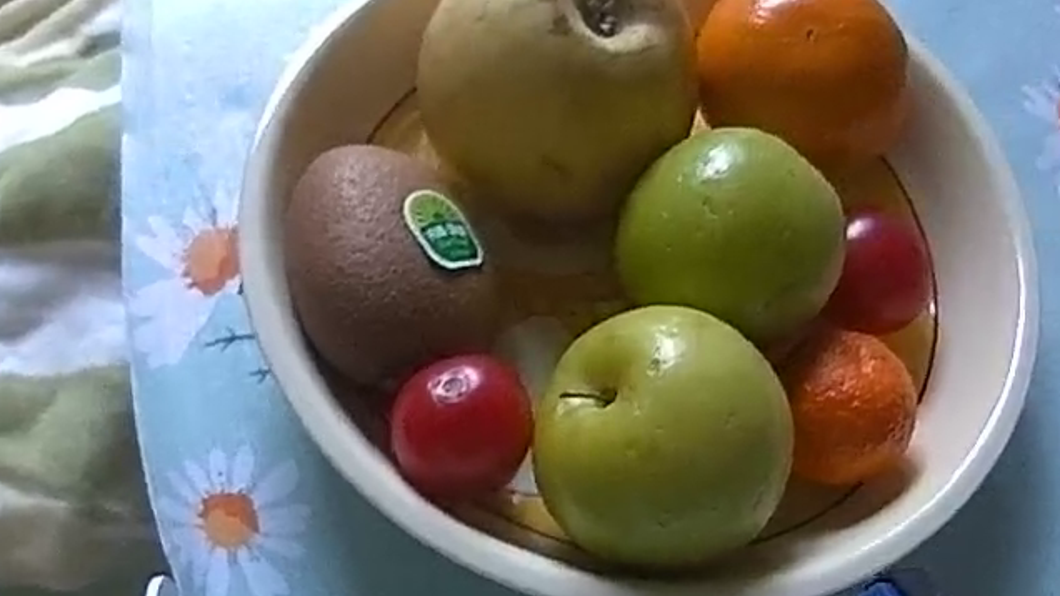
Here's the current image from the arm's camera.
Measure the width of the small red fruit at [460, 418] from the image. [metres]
Roughly 0.029 m.

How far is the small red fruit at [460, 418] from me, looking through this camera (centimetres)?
Roughly 20.3 cm.

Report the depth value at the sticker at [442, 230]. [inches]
Roughly 8.9 in.

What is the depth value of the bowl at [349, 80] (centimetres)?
Roughly 27.0 cm.

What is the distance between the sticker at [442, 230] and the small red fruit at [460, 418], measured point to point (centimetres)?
Roughly 4.5 cm.

